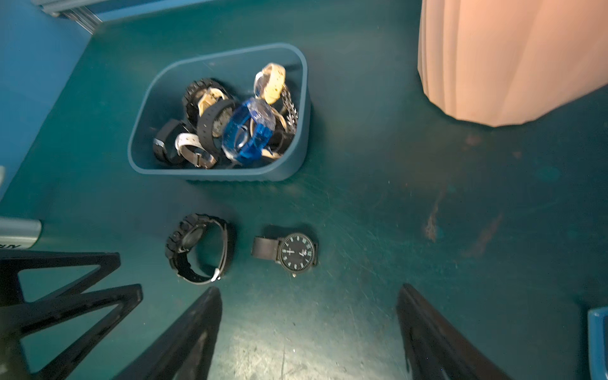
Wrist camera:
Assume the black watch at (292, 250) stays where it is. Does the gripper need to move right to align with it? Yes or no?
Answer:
No.
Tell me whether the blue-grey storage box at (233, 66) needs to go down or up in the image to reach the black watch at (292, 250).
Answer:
Down.
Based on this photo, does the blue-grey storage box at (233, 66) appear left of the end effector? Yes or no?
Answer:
Yes.
